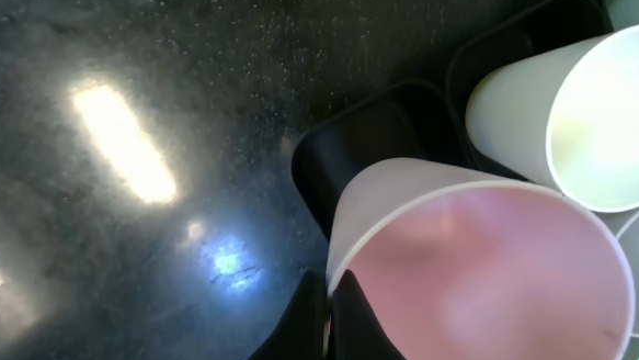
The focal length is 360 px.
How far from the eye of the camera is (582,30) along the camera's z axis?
230 millimetres

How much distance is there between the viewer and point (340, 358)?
62 mm

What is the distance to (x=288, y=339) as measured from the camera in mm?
68

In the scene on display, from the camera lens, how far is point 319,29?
20.8cm

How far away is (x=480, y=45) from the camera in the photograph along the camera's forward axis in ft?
0.74

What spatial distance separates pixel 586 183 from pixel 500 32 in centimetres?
10.9

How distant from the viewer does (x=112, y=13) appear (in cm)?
18.5

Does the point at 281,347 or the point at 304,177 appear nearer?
the point at 281,347

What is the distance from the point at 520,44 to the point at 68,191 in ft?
0.95

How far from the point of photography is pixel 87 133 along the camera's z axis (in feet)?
0.63

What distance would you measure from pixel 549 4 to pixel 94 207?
11.99 inches

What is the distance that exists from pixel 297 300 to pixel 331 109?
154 mm

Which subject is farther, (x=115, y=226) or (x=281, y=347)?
(x=115, y=226)

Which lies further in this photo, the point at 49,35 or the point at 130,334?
the point at 130,334

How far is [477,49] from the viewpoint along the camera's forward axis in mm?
226

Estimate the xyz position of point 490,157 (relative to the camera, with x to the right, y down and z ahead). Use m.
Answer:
(0.103, -0.013, 0.217)

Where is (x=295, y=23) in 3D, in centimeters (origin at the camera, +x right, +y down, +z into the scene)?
(-1.4, -9.0, 20.5)

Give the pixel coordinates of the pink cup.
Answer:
[481, 282]

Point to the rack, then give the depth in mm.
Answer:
(356,160), 222 mm
